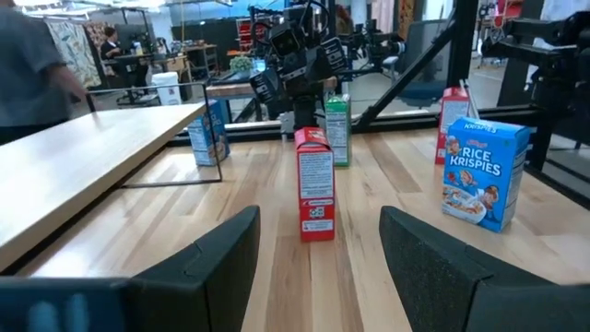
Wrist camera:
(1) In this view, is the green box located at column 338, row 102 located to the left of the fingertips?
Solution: No.
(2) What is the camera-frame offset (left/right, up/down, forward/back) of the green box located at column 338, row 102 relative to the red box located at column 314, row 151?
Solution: Right 5.4 cm, up 9.8 cm, forward 20.3 cm.
